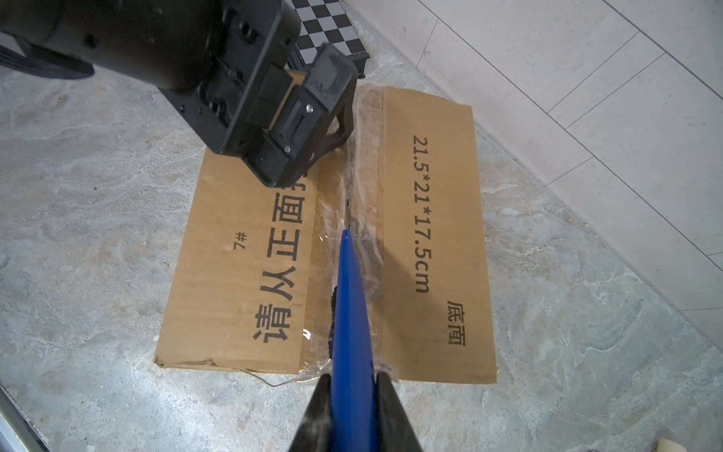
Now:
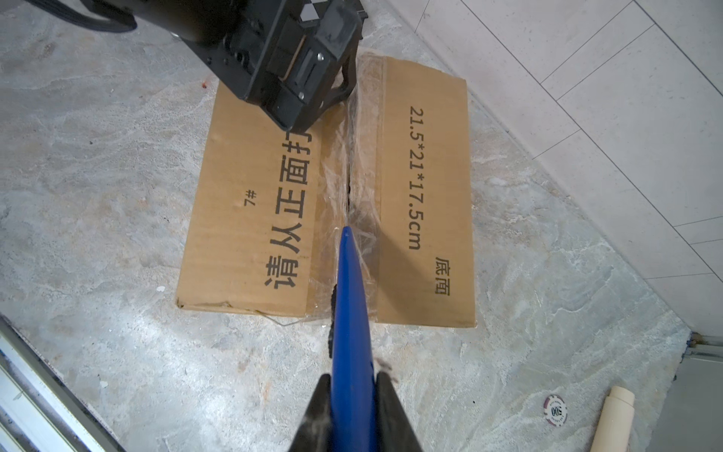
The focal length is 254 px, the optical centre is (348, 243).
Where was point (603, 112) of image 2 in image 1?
[617, 139]
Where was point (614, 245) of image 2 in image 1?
[641, 275]
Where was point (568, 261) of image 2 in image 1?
[593, 294]
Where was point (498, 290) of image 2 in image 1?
[519, 329]
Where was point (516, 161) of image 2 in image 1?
[528, 190]
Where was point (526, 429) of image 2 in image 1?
out of view
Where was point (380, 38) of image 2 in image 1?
[383, 76]
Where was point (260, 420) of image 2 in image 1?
out of view
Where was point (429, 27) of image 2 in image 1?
[430, 63]
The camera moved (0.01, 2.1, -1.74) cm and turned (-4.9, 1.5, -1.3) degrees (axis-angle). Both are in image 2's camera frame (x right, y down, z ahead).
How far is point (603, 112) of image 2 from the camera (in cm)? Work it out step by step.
Match in image 1: (617, 139)
Lens distortion: small, but non-square pixels can throw off triangulation
Estimated depth ≈ 38.9 cm
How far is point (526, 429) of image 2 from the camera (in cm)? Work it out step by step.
Match in image 1: out of view, so can't triangulate
Estimated depth ≈ 37.6 cm
